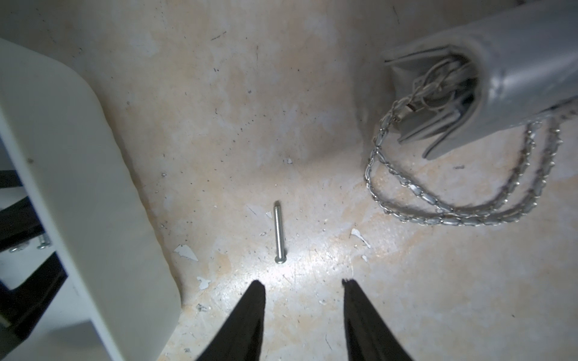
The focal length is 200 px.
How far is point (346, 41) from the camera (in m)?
0.141
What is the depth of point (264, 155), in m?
0.155
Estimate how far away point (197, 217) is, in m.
0.164
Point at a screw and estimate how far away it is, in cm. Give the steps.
Location: (280, 238)
Edge pixels: (279, 201), (280, 263)
Size in the image = √((280 − 279)² + (263 − 201)²) = 62 px
Actual size ≈ 4.6 cm
Depth = focal length × actual size ÷ size in the image = 200 × 4.6 ÷ 62 = 14.8 cm
